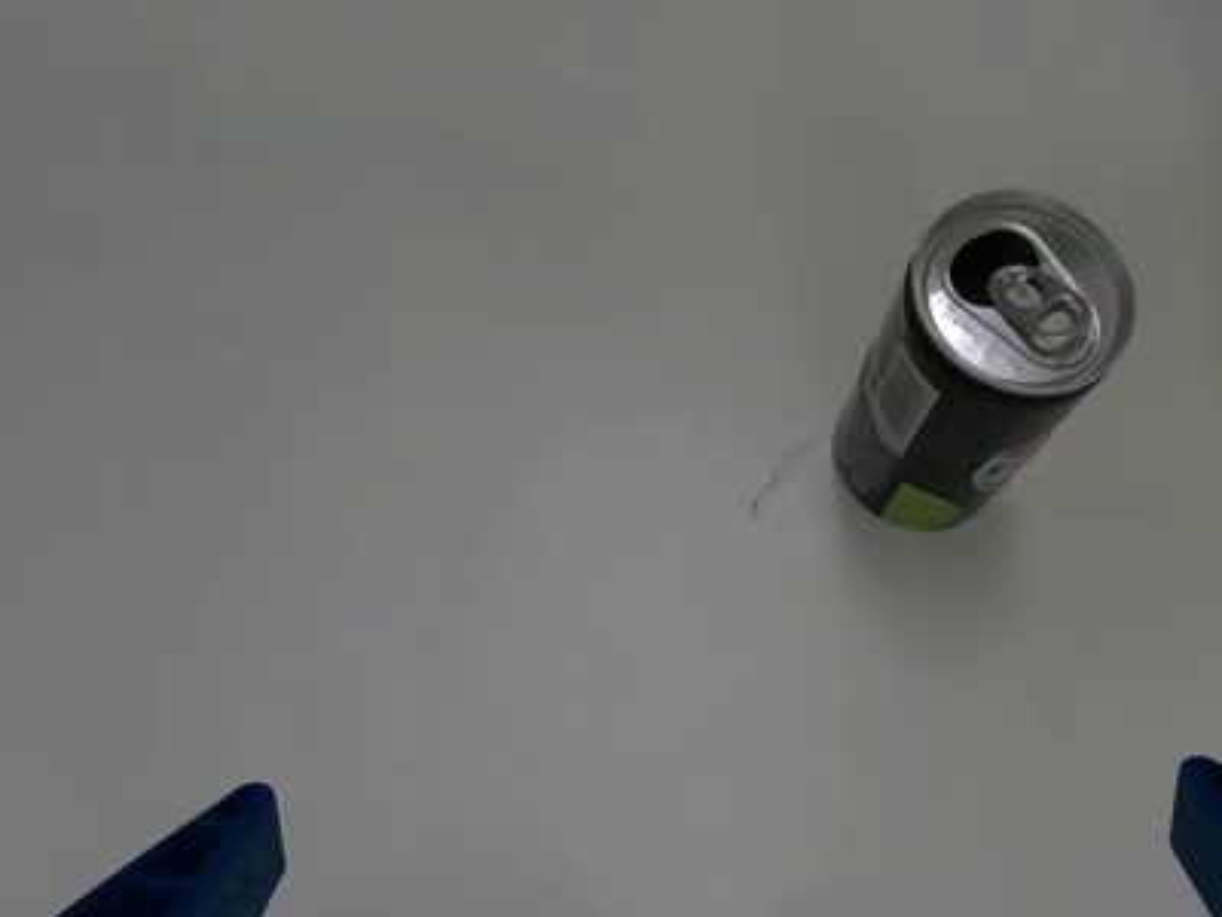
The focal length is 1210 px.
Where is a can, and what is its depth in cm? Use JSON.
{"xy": [982, 365], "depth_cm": 26.5}
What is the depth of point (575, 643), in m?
0.32
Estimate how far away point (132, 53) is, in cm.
36.3
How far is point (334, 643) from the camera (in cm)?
31.2
